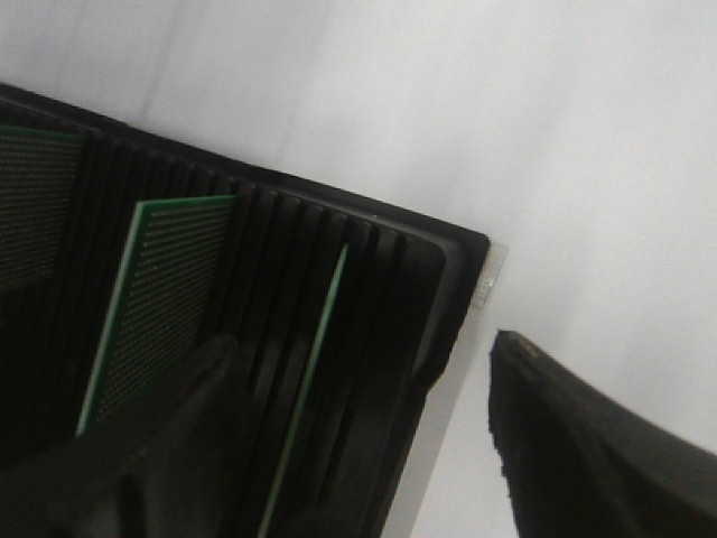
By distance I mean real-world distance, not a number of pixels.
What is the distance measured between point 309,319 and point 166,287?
0.05 metres

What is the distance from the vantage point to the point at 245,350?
19.7 centimetres

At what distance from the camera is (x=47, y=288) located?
0.23 m

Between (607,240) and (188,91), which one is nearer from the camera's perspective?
(607,240)

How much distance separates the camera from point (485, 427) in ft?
0.67

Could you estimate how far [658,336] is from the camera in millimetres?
188

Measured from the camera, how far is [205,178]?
0.21 m

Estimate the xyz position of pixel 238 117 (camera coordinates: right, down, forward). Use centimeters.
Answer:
(-5.4, -5.7, 24.7)

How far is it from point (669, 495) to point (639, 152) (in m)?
0.16

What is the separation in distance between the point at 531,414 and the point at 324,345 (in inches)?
4.12

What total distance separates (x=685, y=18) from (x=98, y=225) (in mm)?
230

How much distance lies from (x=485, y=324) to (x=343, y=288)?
5.8 centimetres

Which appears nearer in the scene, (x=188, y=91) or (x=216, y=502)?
(x=216, y=502)

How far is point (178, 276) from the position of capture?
6.60 inches

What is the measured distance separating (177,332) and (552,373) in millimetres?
128

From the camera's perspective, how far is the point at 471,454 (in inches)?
8.03

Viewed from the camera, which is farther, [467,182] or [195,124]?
[195,124]

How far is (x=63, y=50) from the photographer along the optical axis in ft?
0.92

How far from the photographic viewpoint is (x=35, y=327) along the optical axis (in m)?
0.23

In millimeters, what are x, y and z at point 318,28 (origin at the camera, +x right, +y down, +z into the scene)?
(-17, -93, 239)

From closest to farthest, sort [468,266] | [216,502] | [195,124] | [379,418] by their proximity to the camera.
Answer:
1. [216,502]
2. [379,418]
3. [468,266]
4. [195,124]

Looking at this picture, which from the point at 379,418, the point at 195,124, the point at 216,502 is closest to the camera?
the point at 216,502

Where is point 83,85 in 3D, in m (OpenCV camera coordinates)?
(-0.136, -0.079, 0.275)
